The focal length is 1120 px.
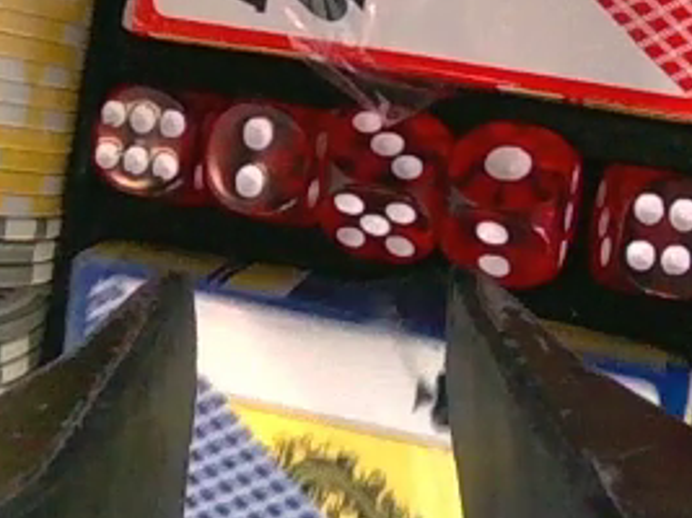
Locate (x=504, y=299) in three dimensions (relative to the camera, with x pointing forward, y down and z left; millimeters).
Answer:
(131, 4, -18)

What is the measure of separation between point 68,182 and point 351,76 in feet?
0.159

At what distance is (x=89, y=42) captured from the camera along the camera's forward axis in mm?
173

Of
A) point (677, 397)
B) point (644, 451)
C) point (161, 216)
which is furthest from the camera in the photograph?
point (161, 216)

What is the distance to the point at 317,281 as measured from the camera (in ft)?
0.562

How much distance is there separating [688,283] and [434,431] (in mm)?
41

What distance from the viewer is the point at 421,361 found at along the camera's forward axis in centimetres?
16.3

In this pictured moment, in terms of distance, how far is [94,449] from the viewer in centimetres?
8.9

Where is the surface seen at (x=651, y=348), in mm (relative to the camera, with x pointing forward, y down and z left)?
(159, 12, -43)

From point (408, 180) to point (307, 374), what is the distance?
0.106 ft

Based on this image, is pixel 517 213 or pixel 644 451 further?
pixel 517 213

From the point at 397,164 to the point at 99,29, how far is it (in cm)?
5.2

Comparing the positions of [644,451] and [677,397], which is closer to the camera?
[644,451]

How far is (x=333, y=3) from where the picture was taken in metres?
0.161

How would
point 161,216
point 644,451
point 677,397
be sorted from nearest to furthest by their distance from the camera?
point 644,451, point 677,397, point 161,216

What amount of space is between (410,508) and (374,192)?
0.151 ft

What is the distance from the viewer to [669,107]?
0.503ft

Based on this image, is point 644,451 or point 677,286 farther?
point 677,286

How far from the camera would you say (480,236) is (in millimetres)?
161

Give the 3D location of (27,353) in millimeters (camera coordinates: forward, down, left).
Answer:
(174, 15, 50)

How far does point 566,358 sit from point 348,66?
0.067 metres

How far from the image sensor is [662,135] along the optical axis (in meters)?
0.158

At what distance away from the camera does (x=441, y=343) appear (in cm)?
16.2
